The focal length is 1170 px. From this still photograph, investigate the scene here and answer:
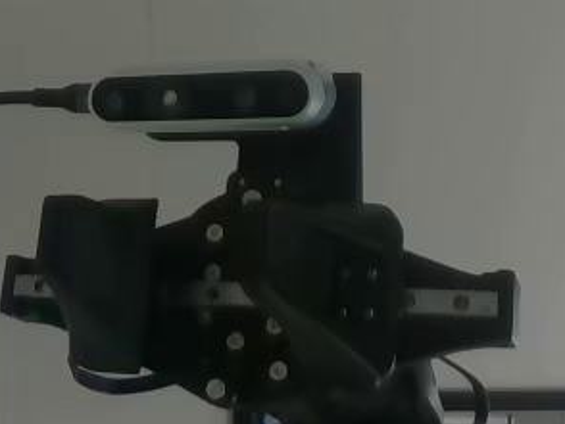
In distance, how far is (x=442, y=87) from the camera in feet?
2.685

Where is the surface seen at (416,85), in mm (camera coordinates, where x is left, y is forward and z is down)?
(-91, 816, -87)

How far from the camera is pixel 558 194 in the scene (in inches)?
32.96

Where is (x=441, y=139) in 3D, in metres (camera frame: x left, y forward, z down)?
(-0.109, 0.822, -0.051)

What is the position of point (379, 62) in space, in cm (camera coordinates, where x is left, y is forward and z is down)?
(-6.6, 81.0, -10.3)

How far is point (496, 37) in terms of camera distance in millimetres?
818

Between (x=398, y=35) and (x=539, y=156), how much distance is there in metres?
0.129

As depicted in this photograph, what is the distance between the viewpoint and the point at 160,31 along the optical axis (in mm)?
786

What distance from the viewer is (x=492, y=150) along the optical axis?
32.60 inches

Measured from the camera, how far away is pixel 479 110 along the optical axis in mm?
824

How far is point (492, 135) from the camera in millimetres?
827

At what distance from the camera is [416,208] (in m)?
0.824

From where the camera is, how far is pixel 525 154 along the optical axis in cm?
83.1
